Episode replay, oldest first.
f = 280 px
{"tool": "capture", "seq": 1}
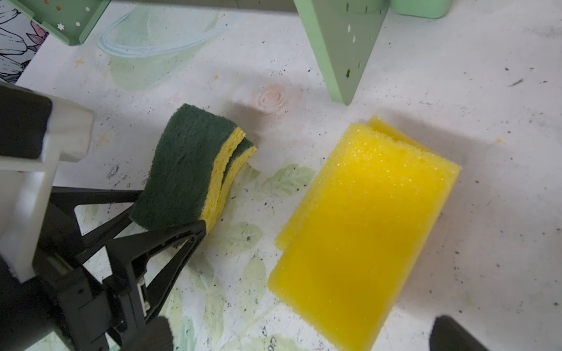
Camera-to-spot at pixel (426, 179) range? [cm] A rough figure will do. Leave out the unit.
15
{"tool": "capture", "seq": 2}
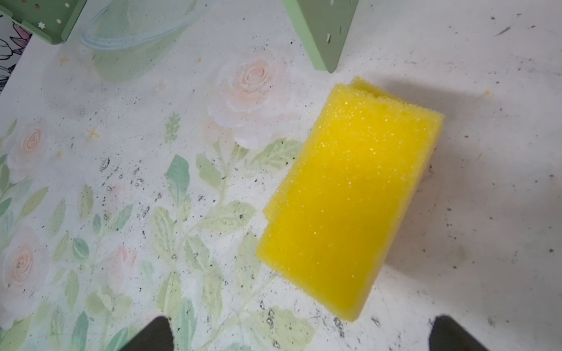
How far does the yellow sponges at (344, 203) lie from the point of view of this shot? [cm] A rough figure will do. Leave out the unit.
15
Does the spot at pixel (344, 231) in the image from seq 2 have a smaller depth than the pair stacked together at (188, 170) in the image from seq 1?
yes
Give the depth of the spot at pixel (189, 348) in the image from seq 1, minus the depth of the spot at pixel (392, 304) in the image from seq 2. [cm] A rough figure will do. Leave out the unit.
6
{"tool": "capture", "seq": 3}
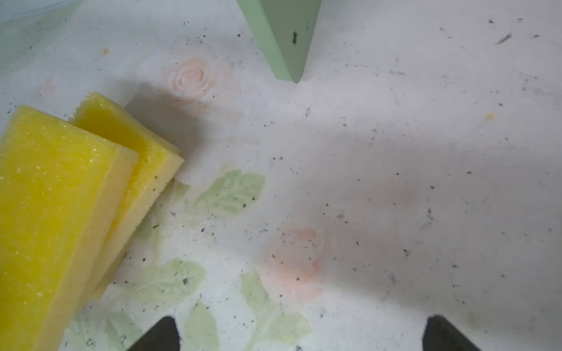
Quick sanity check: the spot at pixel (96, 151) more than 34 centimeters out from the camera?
no
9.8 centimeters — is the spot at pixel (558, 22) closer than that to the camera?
no
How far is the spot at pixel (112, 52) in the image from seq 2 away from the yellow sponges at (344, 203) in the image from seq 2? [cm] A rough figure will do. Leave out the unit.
43
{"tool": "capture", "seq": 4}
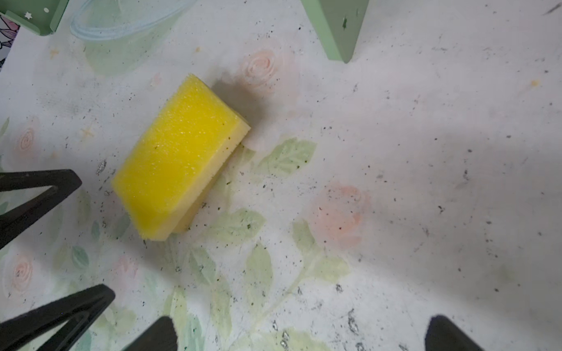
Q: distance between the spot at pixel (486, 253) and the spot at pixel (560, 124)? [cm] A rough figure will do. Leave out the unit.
9
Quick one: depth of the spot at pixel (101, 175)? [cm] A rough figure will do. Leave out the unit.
33
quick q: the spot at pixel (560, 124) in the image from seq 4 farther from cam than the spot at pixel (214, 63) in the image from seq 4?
no
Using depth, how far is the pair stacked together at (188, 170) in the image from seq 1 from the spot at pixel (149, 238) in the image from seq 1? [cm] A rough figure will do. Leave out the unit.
7
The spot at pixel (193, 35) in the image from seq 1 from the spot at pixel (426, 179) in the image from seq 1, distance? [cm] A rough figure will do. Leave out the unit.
36
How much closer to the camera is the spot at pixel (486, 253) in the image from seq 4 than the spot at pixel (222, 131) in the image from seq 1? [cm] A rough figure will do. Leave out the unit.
9
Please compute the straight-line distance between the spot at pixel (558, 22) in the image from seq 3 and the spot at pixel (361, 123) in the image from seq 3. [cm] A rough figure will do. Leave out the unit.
14
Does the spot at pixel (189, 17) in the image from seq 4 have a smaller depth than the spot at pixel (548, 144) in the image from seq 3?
no
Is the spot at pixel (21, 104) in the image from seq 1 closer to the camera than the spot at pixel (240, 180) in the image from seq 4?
yes
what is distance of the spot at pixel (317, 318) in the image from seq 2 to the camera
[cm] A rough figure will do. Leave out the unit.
21
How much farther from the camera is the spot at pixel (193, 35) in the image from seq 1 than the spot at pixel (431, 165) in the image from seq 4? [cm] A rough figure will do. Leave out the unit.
21
